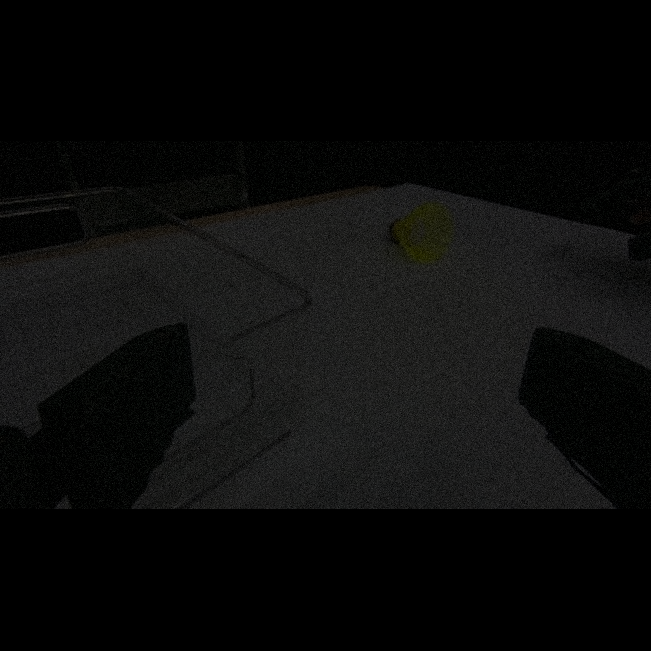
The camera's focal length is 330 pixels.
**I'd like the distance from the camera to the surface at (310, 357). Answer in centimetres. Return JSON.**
{"estimate_cm": 23.0}

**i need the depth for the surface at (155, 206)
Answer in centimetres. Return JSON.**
{"estimate_cm": 24.5}

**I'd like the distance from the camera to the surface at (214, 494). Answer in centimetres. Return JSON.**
{"estimate_cm": 15.1}

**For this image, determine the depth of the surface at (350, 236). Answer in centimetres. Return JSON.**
{"estimate_cm": 41.9}

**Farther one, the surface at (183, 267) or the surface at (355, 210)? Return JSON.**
{"estimate": "surface at (355, 210)"}

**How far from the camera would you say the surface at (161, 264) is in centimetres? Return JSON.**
{"estimate_cm": 28.0}

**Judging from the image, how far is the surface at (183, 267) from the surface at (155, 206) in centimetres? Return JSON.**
{"estimate_cm": 5.0}

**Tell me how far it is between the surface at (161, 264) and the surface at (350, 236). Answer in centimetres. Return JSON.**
{"estimate_cm": 22.7}

